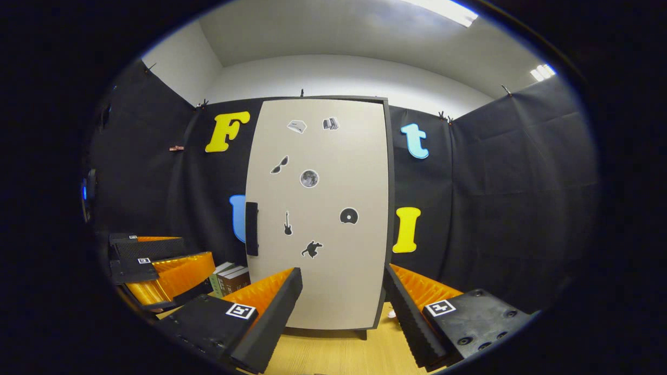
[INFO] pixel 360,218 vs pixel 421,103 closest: pixel 360,218
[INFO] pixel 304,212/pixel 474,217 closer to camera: pixel 304,212
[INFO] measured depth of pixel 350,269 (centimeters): 36.6
